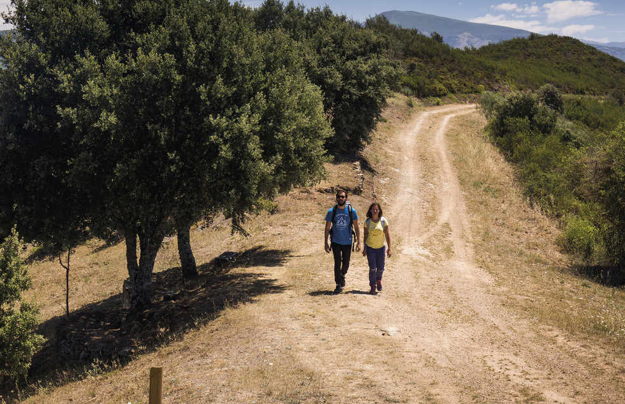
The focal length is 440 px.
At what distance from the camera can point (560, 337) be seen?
11173mm

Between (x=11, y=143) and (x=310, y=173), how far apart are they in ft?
33.5

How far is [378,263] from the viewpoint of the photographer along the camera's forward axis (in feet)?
44.4

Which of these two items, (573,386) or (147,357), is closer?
(573,386)

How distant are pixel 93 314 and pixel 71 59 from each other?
9696 mm

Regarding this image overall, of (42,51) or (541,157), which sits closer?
(42,51)

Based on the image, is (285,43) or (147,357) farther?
(285,43)

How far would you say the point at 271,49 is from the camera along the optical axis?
56.6ft

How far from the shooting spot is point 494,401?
811 cm

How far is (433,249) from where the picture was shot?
20485 millimetres

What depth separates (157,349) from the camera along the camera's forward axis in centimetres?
1229

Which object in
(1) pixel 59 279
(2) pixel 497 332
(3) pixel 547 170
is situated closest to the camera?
(2) pixel 497 332

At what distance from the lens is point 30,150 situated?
13531 millimetres

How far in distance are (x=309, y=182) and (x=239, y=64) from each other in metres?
7.79

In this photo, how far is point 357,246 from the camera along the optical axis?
516 inches

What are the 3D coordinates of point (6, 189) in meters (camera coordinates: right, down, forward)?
(-10.18, -0.40, 13.75)

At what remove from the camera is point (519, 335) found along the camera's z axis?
37.7 feet

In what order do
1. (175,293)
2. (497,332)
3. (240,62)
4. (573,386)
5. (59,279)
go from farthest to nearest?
(59,279)
(175,293)
(240,62)
(497,332)
(573,386)

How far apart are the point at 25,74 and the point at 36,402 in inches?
375

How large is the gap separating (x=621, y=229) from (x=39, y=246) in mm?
23268

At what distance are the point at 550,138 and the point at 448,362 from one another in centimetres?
3396

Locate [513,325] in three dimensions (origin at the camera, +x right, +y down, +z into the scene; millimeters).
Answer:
(5301, 3265, 12248)

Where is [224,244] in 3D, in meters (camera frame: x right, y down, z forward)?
(-4.92, 2.31, 23.92)
